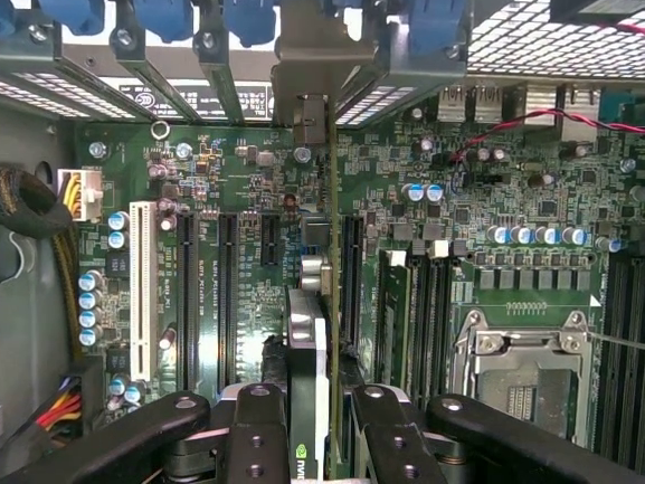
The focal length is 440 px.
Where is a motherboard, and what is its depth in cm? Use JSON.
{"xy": [474, 254], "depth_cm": 22.6}
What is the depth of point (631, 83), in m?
0.191
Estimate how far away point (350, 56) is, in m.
0.111
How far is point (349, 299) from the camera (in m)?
0.222
